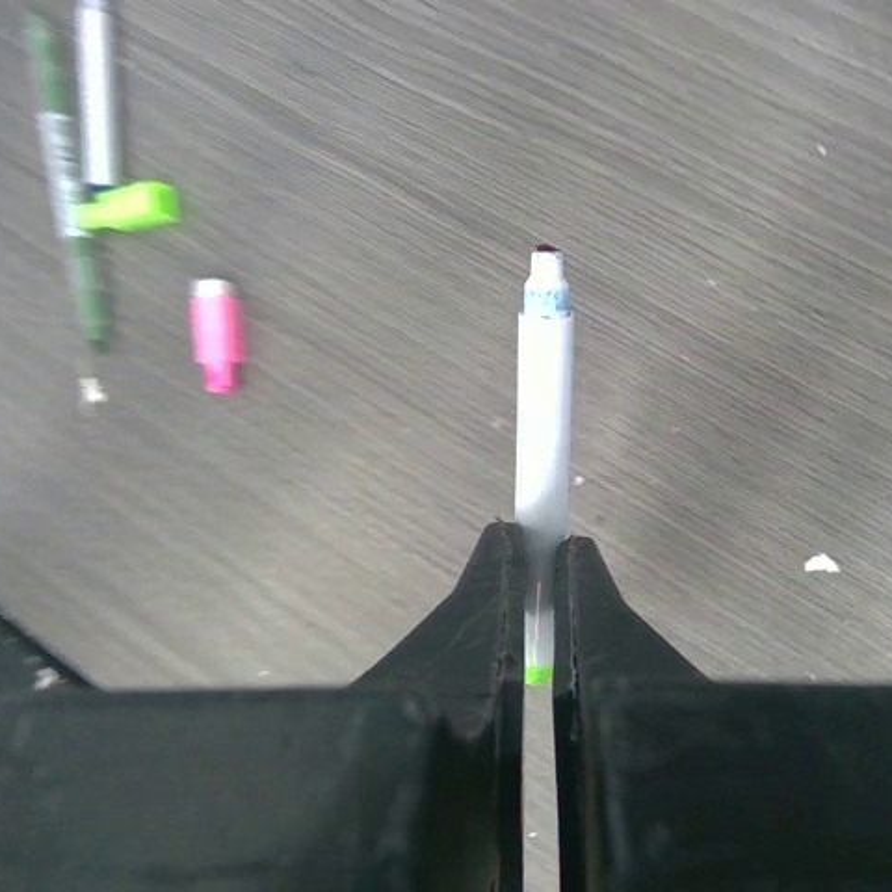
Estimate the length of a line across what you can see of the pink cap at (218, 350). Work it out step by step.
Real size ≈ 4.1 cm
Endpoints: (214, 280), (221, 393)
Size in pixels = √((221 - 214)² + (393 - 280)²) = 113 px
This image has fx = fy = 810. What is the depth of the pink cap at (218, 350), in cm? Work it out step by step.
Distance from the camera = focal length · real size / size in pixels = 810 · 4.1 / 113 = 29.4 cm
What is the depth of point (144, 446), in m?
0.308
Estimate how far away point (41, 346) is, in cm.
31.7
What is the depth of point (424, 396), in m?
0.283
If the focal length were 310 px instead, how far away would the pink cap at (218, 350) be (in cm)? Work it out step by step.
Distance from the camera = focal length · real size / size in pixels = 310 · 4.1 / 113 = 11.2 cm
